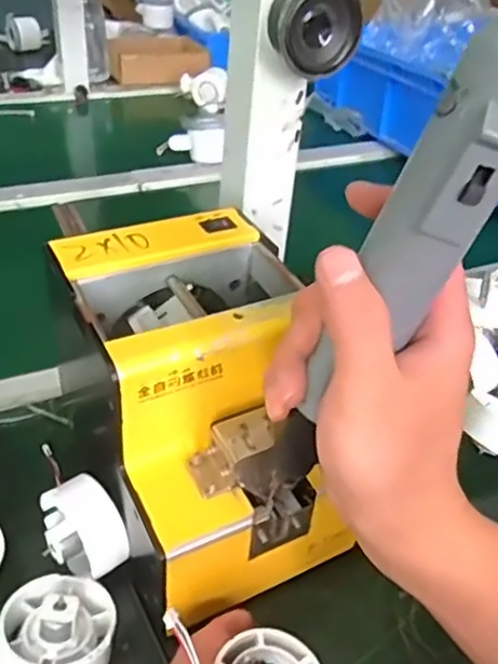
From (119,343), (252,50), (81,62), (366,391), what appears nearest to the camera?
(366,391)

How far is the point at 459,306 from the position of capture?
244 millimetres

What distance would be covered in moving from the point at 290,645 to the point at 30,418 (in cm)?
24.4

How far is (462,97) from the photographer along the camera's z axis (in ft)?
0.61

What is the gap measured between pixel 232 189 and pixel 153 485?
22.1 centimetres

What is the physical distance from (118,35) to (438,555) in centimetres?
117.5

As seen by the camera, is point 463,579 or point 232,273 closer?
point 463,579

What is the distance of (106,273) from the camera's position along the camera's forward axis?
0.35 metres

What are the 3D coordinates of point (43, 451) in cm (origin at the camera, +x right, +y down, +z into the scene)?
(-13.7, 8.0, 42.7)

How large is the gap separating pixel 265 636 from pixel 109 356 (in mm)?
151

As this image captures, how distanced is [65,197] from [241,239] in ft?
1.41

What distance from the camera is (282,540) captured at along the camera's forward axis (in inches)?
13.01

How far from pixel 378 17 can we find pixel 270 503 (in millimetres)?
933

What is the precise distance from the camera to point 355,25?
1.202 feet

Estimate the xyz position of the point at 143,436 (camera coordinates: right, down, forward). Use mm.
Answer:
(-55, 55, 333)

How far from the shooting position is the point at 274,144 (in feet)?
1.39

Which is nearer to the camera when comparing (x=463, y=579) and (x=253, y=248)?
(x=463, y=579)

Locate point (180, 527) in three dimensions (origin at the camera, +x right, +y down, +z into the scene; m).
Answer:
(-0.032, 0.092, 0.303)

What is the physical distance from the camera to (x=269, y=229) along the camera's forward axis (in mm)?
467

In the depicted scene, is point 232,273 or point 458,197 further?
point 232,273

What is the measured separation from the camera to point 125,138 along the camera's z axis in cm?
116.2

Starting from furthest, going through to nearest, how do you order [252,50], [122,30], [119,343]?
[122,30]
[252,50]
[119,343]

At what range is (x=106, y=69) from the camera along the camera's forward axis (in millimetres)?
1084
